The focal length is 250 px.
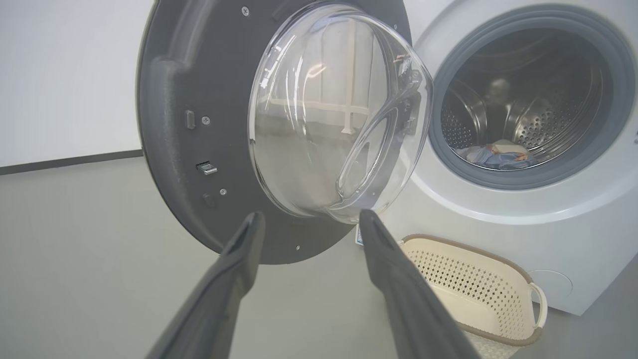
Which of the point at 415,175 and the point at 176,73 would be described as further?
the point at 415,175

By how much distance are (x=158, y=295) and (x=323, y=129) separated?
0.629 m

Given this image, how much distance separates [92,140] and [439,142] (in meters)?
1.547

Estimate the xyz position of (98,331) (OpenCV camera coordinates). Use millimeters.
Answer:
(-491, 354, 513)

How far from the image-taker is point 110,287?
61.7 cm

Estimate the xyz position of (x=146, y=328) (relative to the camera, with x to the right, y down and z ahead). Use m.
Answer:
(-0.384, 0.348, 0.527)

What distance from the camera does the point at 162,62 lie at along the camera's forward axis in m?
0.190

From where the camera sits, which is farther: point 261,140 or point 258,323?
point 258,323

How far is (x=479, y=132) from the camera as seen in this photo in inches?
26.91

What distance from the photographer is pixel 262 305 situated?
1.909ft

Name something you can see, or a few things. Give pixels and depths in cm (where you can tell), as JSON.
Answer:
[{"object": "dark skirting", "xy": [65, 162]}, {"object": "open door", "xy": [209, 124], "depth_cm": 22.8}]

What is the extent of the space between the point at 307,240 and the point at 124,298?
544 millimetres

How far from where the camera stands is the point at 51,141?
1.120 m

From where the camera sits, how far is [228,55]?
0.219 m

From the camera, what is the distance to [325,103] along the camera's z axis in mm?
280

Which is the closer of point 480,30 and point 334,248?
point 480,30

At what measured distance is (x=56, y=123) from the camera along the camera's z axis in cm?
109.7

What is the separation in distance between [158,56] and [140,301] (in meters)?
0.652
